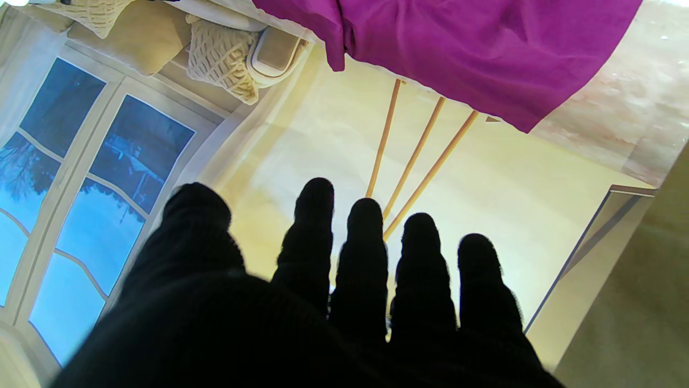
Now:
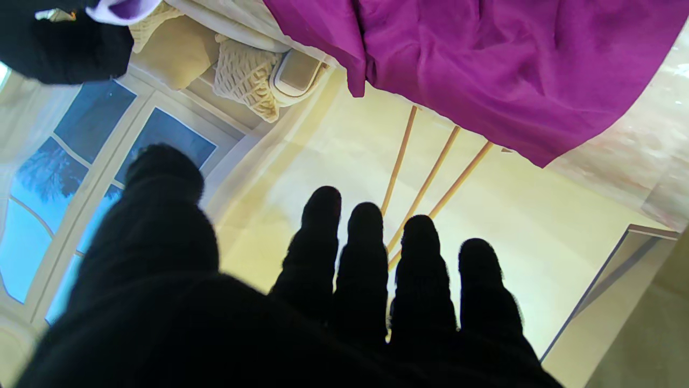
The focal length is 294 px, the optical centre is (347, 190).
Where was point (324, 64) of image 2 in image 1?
[303, 41]
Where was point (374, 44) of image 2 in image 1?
[350, 6]
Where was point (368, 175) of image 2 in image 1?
[354, 154]
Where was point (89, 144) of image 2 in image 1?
[59, 137]
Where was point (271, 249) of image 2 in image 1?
[260, 234]
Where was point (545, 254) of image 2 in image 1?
[532, 219]
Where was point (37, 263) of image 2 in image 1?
[14, 265]
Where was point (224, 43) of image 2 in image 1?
[195, 24]
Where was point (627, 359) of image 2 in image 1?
[621, 296]
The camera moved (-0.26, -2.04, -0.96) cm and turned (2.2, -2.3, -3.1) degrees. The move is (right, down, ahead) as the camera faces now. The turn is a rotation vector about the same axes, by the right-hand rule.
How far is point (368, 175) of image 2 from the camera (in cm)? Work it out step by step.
In image 1: (354, 154)
Lens distortion: small
Without the rotation = (354, 154) rotated by (-2.2, 2.3, 3.1) degrees = (367, 166)
Disparity in y = 166 − 175 = -9 px, too small to triangulate
Depth ≈ 64.0 cm
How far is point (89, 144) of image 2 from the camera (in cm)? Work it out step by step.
In image 1: (59, 137)
Lens distortion: small
Without the rotation = (59, 137) rotated by (-2.2, 2.3, 3.1) degrees = (86, 136)
Disparity in y = 136 − 144 = -8 px, too small to triangulate
Depth ≈ 78.9 cm
